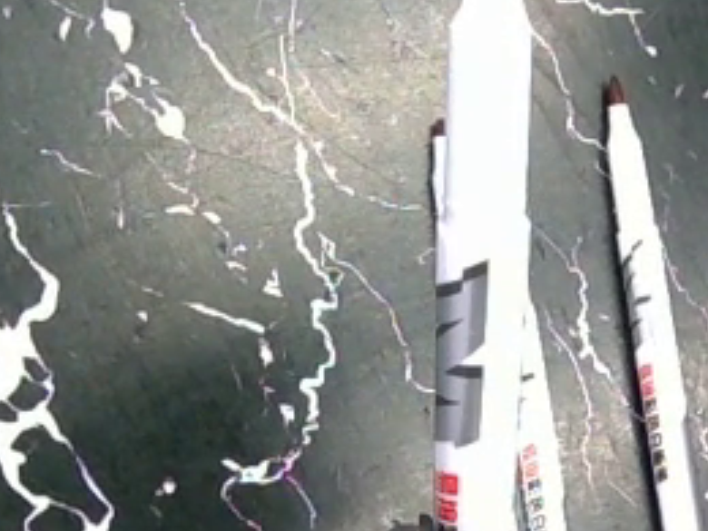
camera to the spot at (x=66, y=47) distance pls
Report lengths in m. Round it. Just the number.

0.25

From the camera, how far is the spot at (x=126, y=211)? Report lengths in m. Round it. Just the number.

0.25

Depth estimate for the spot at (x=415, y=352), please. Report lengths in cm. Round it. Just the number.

25

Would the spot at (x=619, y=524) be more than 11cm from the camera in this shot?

yes

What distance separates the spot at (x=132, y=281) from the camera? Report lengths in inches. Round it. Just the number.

10

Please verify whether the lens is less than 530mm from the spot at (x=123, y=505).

yes

